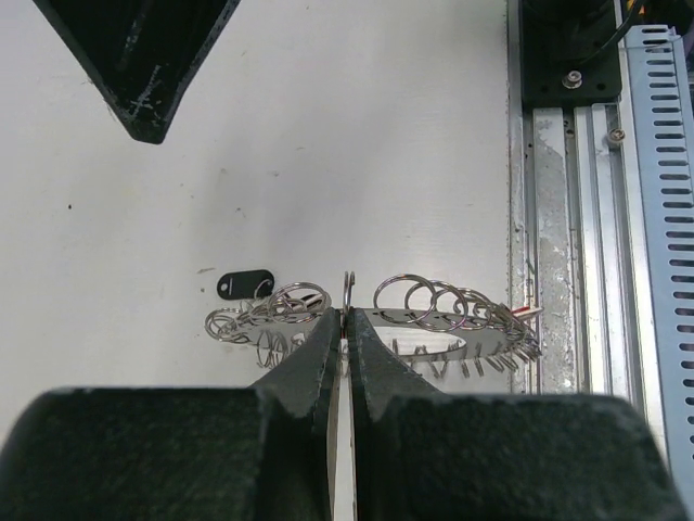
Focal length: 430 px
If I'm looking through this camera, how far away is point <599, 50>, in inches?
12.2 inches.
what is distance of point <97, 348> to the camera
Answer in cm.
34.1 centimeters.
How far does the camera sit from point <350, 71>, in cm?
37.4 centimeters.
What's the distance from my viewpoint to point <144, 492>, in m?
0.029 meters.
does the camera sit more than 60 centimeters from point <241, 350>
Nope.
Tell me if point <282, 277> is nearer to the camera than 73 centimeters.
Yep.
